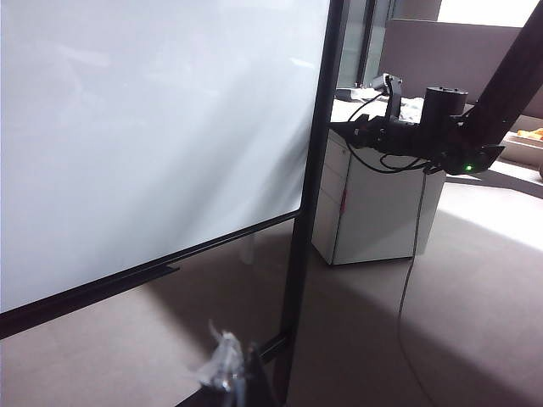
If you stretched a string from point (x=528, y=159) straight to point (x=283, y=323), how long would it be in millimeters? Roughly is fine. 738
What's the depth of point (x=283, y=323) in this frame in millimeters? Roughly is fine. 916
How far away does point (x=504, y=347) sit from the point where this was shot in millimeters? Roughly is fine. 1519
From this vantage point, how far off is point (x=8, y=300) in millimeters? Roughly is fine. 435
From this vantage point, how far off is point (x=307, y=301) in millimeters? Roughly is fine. 1676
